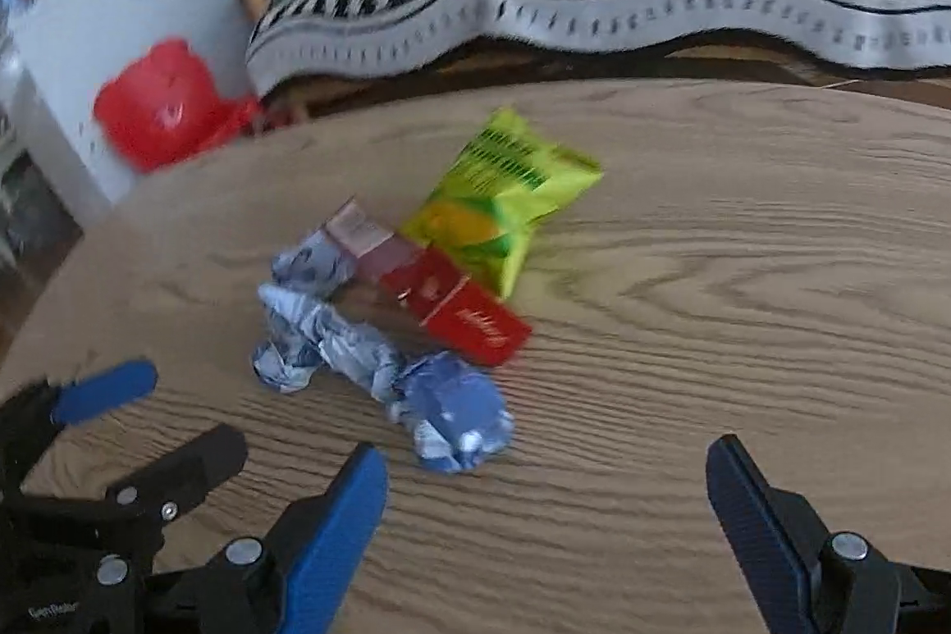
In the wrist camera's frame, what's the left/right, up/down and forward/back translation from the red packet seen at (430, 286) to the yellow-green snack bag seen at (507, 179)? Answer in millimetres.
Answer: 22 mm to the right, 51 mm up, 48 mm forward
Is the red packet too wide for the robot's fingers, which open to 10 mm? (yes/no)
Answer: Yes
